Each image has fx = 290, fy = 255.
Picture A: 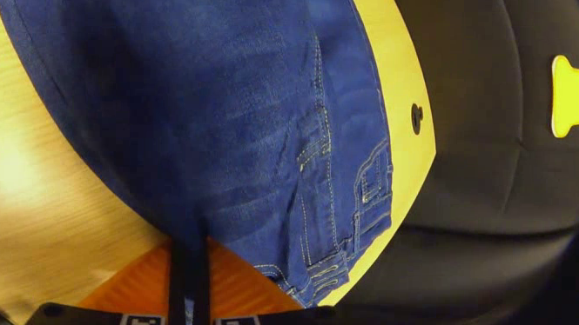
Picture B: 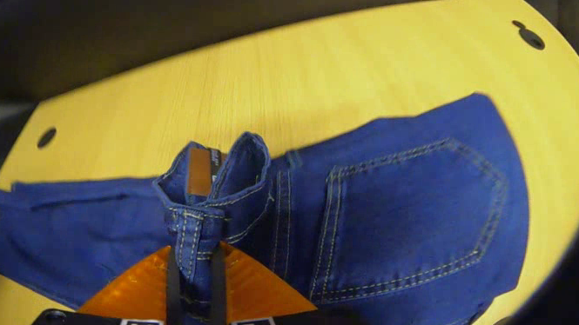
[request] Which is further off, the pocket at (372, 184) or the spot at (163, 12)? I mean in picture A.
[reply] pocket at (372, 184)
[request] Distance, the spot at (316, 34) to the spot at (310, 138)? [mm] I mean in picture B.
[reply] 233
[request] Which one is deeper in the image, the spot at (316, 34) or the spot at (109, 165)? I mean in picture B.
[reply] spot at (316, 34)
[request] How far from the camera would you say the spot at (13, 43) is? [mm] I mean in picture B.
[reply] 262
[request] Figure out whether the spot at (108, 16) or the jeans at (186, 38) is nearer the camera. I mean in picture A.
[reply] spot at (108, 16)
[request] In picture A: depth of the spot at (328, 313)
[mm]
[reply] 82
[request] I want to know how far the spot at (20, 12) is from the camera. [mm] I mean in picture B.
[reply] 209
